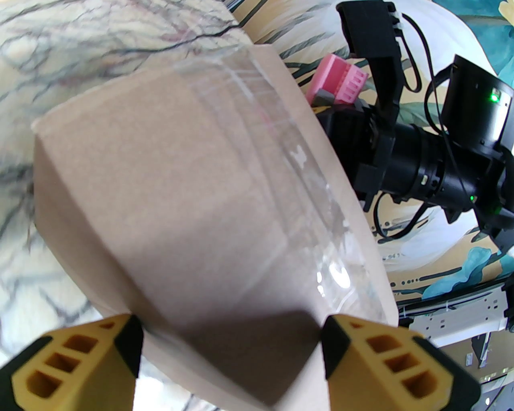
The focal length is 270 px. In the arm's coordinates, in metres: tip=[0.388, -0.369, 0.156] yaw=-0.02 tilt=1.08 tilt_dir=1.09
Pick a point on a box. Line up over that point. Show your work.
Box: pixel (197, 202)
Spot straight below the gripper: (219, 321)
Error right in the image ≈ -0.023 m
Error up in the image ≈ 0.036 m
Image right, in the arm's axes = (cos(yaw), sin(yaw)) = (cos(-0.02), sin(-0.02)) = (1.000, -0.020)
Image up, in the arm's axes = (-sin(yaw), cos(yaw)) = (0.020, 1.000)
Move = error right × image right + error up × image up = -0.023 × (1.000, -0.020) + 0.036 × (0.020, 1.000) = (-0.022, 0.036) m
New position = tip + move = (0.388, -0.369) + (-0.022, 0.036) = (0.366, -0.333) m
Distance to move = √((-0.022)² + 0.036²) = 0.042 m
Lined up before moving (within 0.02 m)? 0.042 ≥ 0.02, so no
